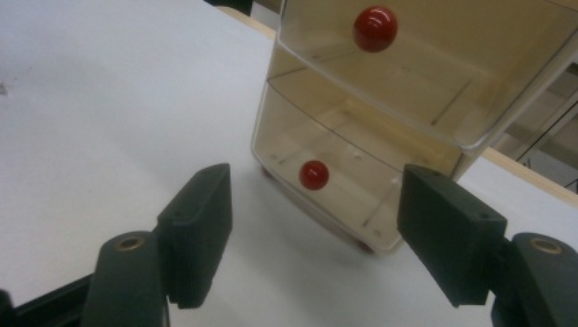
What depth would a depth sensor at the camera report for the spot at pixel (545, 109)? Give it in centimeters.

131.8 cm

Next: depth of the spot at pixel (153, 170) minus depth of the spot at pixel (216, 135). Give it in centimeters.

-4.9 cm

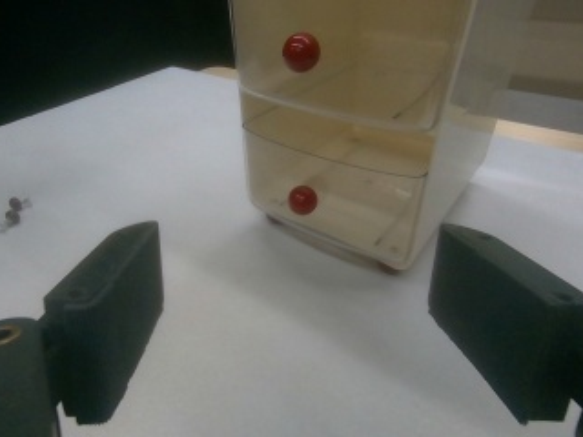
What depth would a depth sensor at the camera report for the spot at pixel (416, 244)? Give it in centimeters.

24.0 cm

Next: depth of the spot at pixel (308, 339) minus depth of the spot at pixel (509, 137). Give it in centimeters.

-20.1 cm

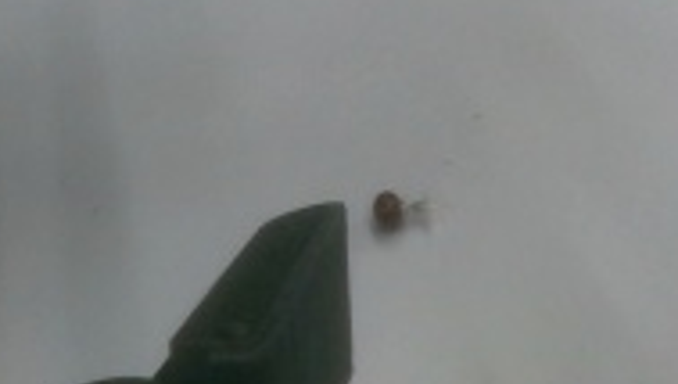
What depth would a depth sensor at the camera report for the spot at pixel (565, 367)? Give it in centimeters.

18.8 cm

